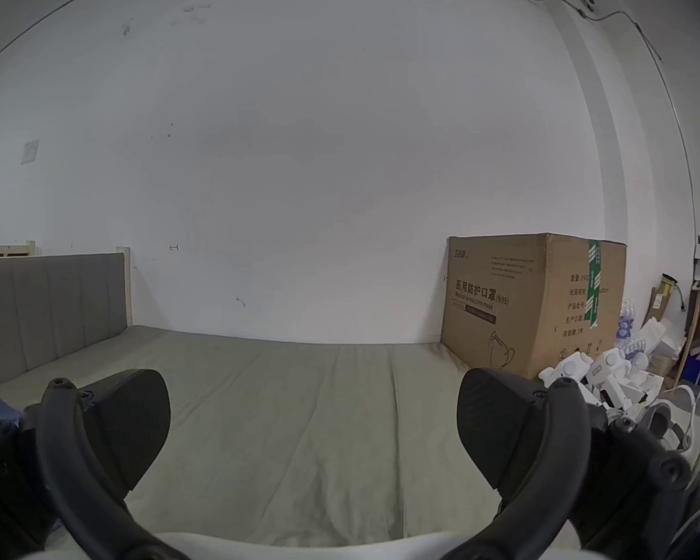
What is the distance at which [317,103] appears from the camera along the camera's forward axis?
1043 mm

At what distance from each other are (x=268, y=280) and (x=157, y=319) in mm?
598

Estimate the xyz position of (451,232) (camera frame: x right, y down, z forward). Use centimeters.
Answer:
(47.5, -20.9, 120.3)

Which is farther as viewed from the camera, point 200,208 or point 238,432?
point 200,208

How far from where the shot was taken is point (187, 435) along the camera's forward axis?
1.493ft

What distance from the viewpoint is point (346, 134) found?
42.49 inches

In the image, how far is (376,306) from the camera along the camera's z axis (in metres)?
1.202

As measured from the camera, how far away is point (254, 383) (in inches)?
29.61

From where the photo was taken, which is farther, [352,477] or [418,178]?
[418,178]

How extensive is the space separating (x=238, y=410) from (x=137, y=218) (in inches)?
40.43

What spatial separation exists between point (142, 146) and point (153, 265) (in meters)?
0.608

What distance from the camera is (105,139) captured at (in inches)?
34.91

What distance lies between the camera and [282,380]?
2.624 feet

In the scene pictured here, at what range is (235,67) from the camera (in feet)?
3.145

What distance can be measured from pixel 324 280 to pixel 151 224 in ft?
2.807

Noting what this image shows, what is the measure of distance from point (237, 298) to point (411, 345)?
80.2cm

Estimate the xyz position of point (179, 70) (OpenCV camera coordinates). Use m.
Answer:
(-0.855, -1.071, 0.908)

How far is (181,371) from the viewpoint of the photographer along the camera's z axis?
2.367 ft

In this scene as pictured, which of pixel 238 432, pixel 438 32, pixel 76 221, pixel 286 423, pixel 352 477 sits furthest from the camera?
pixel 438 32

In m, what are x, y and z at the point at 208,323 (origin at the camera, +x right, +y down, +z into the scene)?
(-0.628, 0.213, 1.103)

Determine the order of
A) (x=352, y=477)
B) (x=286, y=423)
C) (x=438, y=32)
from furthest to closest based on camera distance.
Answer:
(x=438, y=32), (x=286, y=423), (x=352, y=477)

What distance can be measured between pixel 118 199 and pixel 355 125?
1223mm

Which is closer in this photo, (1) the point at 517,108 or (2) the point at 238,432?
(2) the point at 238,432
